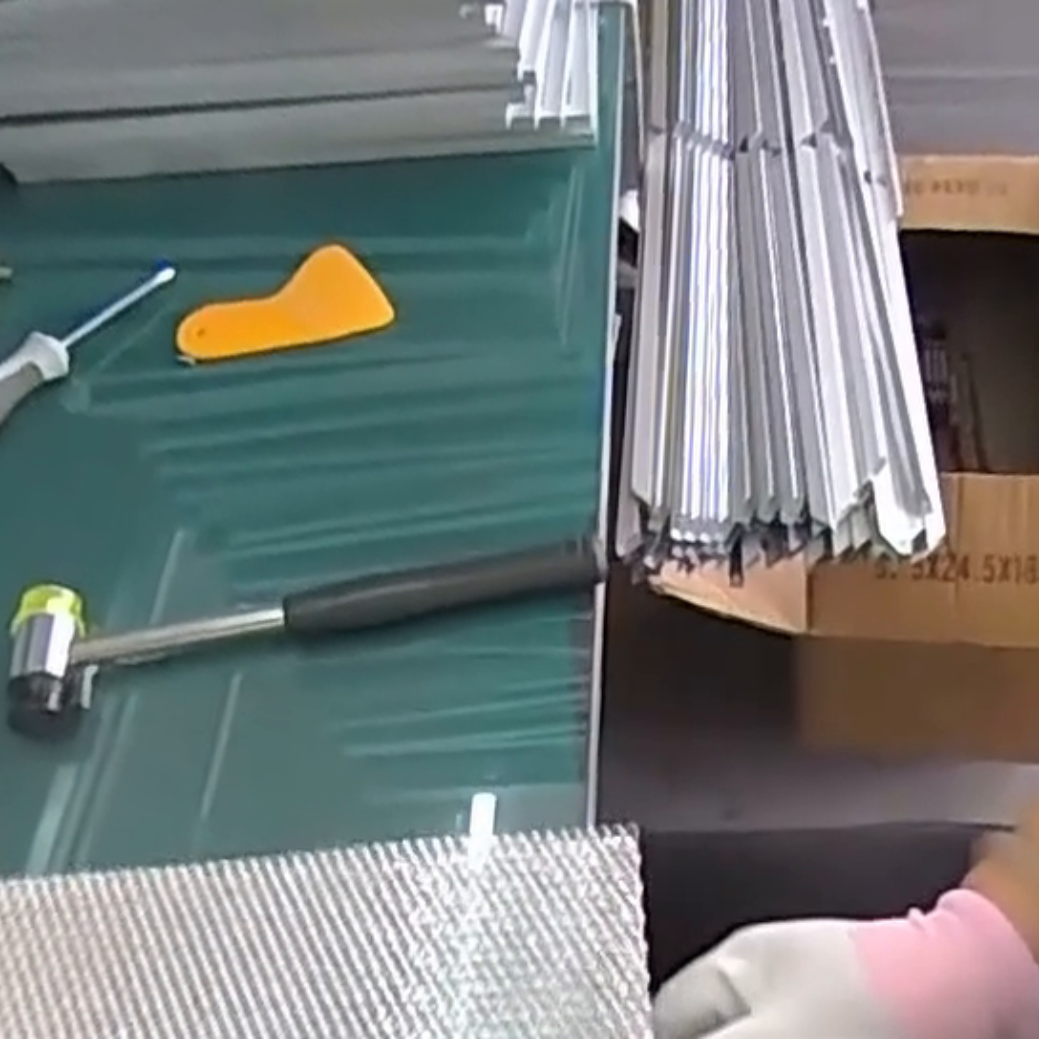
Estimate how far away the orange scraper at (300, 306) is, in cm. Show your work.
Opposite edges: (174, 336), (379, 282)
Actual span ≈ 11.1 cm
Span in the image = √((379 - 174)² + (336 - 282)²) = 212 px
Focal length ≈ 1260 px
Depth = focal length × actual span / span in the image = 1260 × 11.1 / 212 = 66.0 cm
